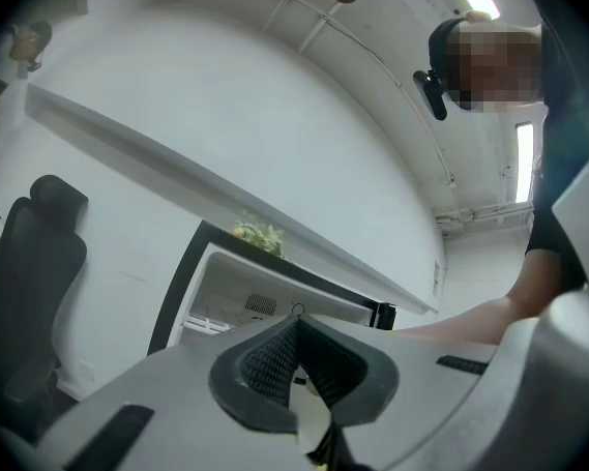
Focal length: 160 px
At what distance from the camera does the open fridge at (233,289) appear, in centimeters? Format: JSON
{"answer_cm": 38.7}
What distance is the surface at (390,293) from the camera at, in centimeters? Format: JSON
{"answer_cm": 123.3}
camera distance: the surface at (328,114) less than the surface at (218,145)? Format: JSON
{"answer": false}
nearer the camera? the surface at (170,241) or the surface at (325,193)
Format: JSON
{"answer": "surface at (170,241)"}
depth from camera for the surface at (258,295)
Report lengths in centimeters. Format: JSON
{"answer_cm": 41.7}
